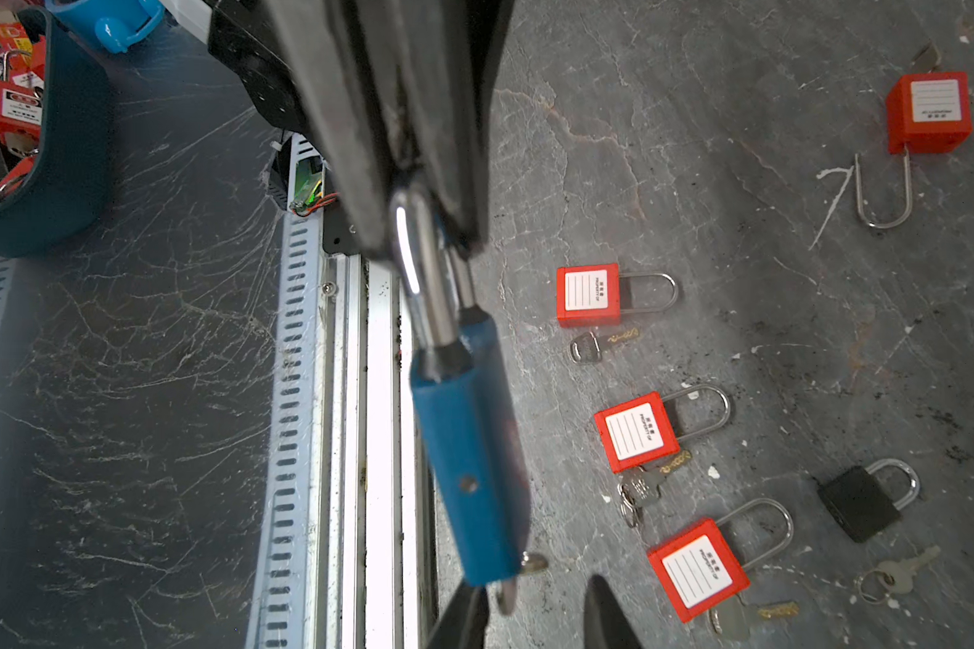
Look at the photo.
**Which direction, right or left in the image, do you nudge the black padlock near [861, 507] to move it farther from the red padlock near [701, 572]?**
right

**Looking through the back of a transparency of this image, is the red padlock near [701, 572] on the right or left of the black padlock near [861, 507]?**
right

**For 'the gripper does not have the key near [733, 618] on its ___ side' to be inaccurate in the camera view, which word goes in the blank, left or right?**
right

